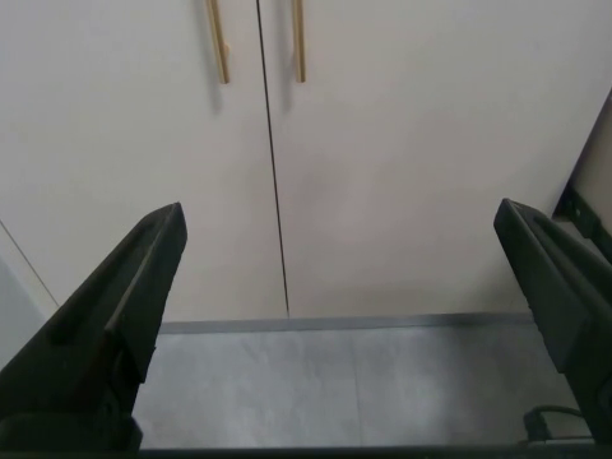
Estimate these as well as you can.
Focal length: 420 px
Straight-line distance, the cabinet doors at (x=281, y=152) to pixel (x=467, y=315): 23 inches.
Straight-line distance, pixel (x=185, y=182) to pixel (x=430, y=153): 13 inches.
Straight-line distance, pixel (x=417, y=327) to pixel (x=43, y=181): 29 inches.
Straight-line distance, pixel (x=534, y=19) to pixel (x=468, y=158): 7 inches.
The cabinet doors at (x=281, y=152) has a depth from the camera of 21 inches.
